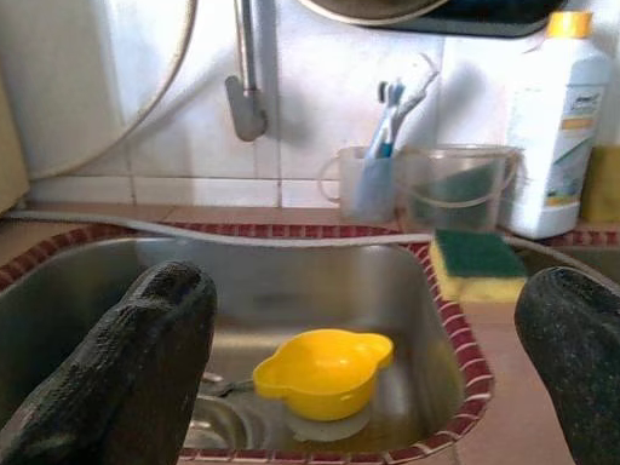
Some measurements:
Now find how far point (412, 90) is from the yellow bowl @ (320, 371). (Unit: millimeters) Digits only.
300
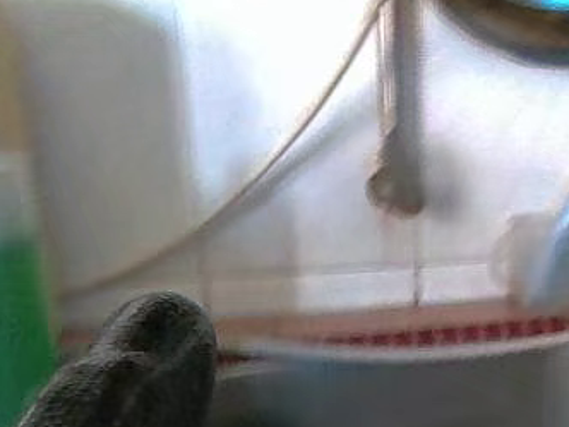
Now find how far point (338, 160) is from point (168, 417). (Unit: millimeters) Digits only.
516
